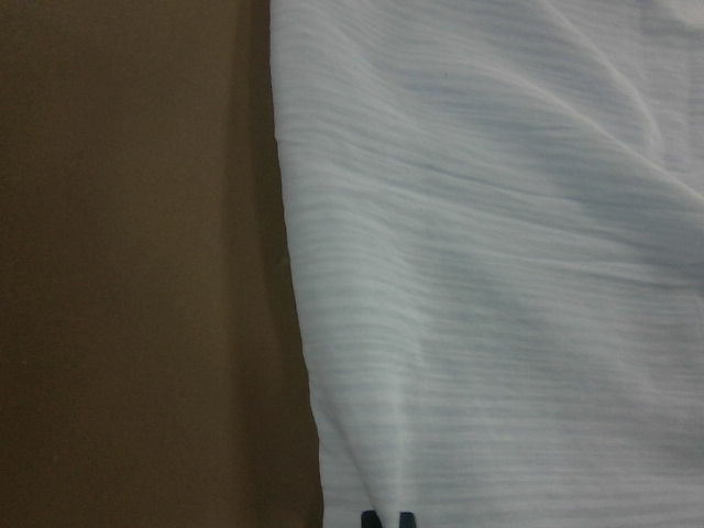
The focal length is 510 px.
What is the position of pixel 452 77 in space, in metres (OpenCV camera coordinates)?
(0.043, -0.081, 0.220)

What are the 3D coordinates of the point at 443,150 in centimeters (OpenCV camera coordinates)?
(3.8, -4.8, 21.1)

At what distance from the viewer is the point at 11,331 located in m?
0.163

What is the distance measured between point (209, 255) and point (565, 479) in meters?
0.155

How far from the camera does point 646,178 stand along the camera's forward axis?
231mm

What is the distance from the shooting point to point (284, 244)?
0.190m

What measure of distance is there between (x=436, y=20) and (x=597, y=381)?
16.8 centimetres

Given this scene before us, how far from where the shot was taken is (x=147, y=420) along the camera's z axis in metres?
0.166

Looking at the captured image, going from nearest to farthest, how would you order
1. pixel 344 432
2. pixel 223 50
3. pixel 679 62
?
pixel 344 432 → pixel 223 50 → pixel 679 62

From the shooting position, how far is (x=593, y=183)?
8.84 inches

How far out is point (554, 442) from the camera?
7.60 inches

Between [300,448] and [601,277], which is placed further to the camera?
[601,277]

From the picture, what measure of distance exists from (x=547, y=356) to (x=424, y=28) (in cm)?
14.8

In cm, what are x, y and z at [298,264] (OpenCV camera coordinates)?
(-1.8, -0.1, 17.5)

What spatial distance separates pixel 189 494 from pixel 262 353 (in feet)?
0.163

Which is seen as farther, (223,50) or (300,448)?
(223,50)

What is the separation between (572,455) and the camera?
0.635ft

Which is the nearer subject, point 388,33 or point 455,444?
point 455,444

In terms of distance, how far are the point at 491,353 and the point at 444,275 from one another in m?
0.035

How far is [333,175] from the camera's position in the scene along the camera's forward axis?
0.184 metres

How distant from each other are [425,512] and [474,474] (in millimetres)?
23

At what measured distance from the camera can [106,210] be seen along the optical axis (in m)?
0.178

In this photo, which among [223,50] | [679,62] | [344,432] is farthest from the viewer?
[679,62]
